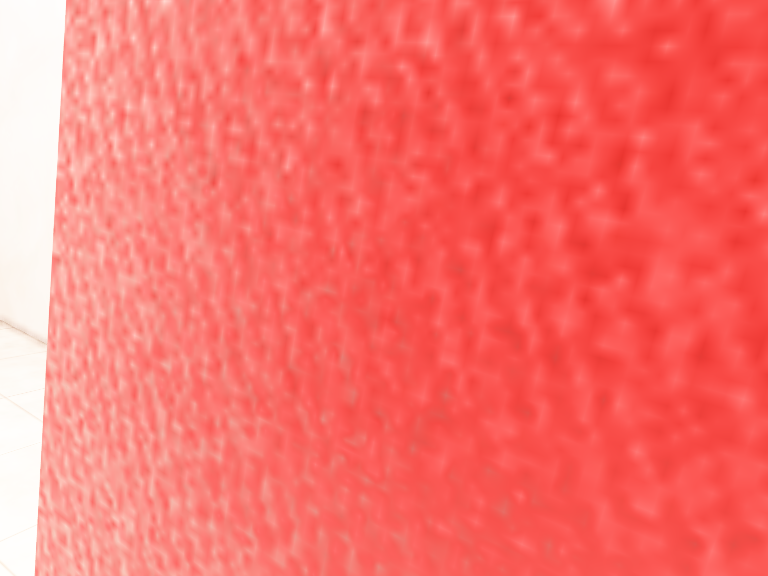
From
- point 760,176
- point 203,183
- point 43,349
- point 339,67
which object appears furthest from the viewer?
point 43,349

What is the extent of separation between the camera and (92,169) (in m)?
0.286

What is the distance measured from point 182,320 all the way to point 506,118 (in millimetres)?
189

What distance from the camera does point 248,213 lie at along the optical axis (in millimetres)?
231

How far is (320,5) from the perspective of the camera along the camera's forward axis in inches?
8.00

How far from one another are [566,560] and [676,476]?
5.0 centimetres

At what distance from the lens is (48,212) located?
5.939 ft

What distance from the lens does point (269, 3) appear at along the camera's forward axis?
21.6 centimetres

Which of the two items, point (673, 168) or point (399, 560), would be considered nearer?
point (673, 168)

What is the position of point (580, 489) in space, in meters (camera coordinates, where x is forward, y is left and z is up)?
(0.168, -0.068, -0.069)

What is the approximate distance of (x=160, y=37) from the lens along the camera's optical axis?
250 mm

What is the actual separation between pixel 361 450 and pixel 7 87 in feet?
7.741

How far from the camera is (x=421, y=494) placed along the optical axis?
0.198 m

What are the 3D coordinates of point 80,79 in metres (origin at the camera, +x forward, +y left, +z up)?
(0.285, 0.177, 0.122)

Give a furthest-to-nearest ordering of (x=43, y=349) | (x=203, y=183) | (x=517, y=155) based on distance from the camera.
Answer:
1. (x=43, y=349)
2. (x=203, y=183)
3. (x=517, y=155)

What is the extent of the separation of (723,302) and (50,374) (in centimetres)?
37.3

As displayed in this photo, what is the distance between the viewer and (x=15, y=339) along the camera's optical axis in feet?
6.165

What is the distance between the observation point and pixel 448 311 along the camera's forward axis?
0.186 m

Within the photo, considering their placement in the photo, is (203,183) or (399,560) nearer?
(399,560)

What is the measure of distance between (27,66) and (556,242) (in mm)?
2284

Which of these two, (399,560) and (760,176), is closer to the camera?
(760,176)

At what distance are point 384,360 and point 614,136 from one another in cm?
11.6

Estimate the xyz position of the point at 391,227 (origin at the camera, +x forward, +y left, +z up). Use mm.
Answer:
(195, -3, 24)
